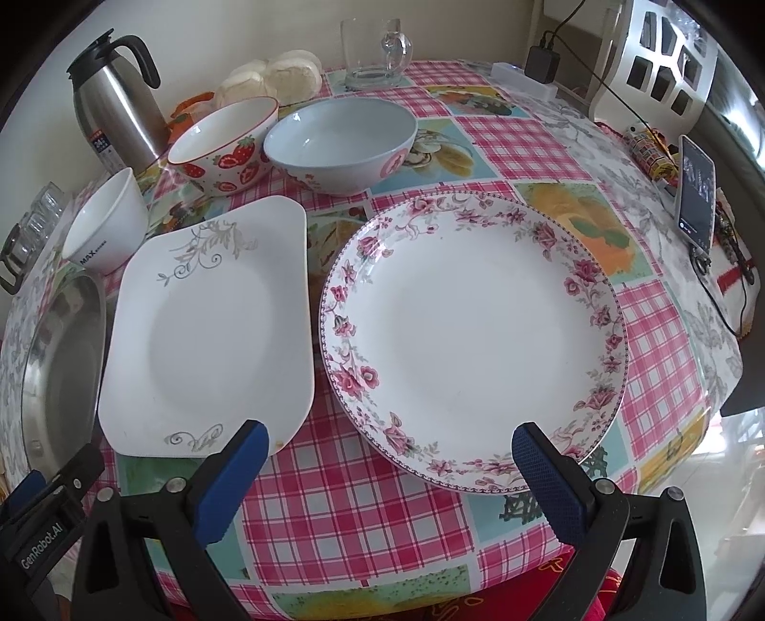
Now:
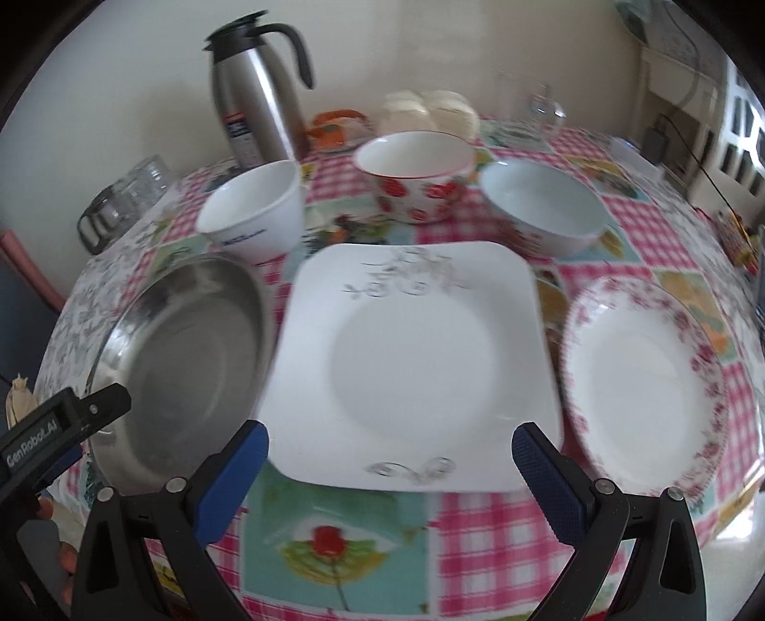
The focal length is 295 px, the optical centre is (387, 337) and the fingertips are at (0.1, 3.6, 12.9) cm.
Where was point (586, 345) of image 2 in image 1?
[384, 281]
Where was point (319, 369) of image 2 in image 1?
[141, 357]
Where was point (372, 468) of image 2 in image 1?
[169, 439]
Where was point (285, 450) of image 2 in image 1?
[115, 431]
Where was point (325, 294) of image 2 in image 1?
[143, 288]
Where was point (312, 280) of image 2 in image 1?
[133, 277]
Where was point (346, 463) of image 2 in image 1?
[153, 436]
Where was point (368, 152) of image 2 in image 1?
[180, 141]
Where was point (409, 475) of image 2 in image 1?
[191, 442]
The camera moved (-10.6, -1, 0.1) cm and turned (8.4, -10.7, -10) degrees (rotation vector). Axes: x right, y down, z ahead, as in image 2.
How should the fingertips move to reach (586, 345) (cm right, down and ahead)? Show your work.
In image 1: (384, 281)
Lens distortion: too large to triangulate
Estimated depth ≈ 17.4 cm
Right of the camera ≈ 14.1 cm
Down from the camera ≈ 0.6 cm
Offset = (right, down, depth) − fingertips = (14.1, 0.6, 17.4) − (0.1, 3.6, 12.9) = (14.0, -3.0, 4.5) cm
Would closing now pinch that exact spot? no
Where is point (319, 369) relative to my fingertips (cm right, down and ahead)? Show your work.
In image 1: (141, 357)
Lens distortion: too large to triangulate
Estimated depth ≈ 18.9 cm
Right of the camera ≈ -4.5 cm
Down from the camera ≈ 2.1 cm
Offset = (right, down, depth) − fingertips = (-4.5, 2.1, 18.9) − (0.1, 3.6, 12.9) = (-4.6, -1.5, 6.0) cm
Would closing now pinch that exact spot? no
